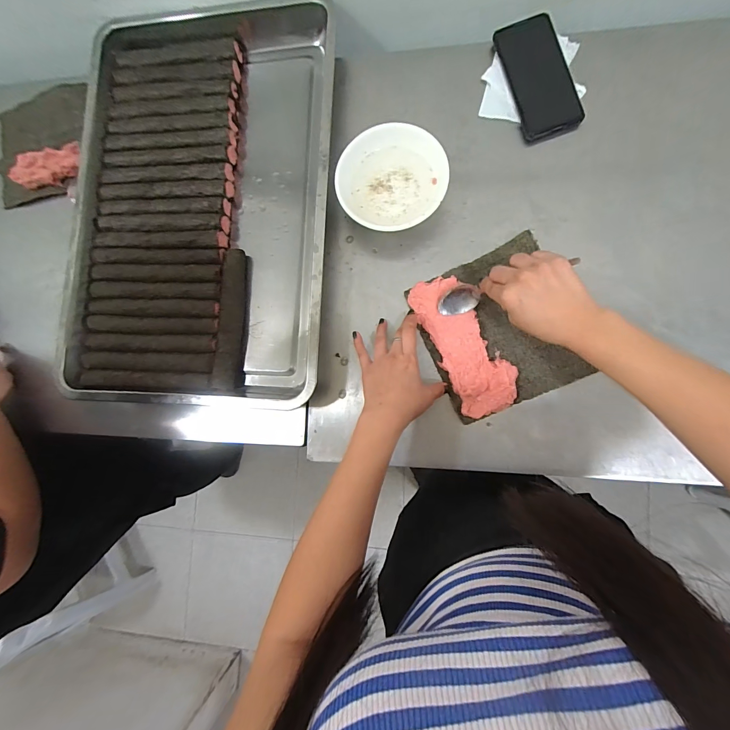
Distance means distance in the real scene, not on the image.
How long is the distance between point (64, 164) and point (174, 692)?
154.4 centimetres

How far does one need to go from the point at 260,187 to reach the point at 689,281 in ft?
1.97

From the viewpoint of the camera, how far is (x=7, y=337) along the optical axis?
558mm

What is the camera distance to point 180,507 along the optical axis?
122.7 centimetres

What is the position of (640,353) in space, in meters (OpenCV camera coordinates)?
(0.233, -0.010, 0.291)

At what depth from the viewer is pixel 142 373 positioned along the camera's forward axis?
19.15 inches

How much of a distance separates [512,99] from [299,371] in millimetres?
484

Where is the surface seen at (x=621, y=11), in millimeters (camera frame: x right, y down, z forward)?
(374, -514, 506)

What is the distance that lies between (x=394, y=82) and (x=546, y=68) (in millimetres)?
209

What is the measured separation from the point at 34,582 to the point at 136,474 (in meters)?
0.21

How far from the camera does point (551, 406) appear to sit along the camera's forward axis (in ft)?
1.45

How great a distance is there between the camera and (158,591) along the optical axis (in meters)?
1.27

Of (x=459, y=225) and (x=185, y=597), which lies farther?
(x=185, y=597)

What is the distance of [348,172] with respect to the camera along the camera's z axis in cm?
47.8

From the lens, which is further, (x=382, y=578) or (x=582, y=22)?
(x=582, y=22)

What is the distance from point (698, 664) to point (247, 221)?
603mm

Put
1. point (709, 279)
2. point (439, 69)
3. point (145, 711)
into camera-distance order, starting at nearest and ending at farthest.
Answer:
point (709, 279), point (439, 69), point (145, 711)

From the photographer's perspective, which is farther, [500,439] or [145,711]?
[145,711]

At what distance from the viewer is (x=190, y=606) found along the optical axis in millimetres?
1280

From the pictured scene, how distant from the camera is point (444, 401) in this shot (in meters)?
0.46

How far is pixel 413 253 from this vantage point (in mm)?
488

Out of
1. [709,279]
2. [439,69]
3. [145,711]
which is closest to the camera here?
[709,279]

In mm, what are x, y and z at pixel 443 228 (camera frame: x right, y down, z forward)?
(110, -189, 486)
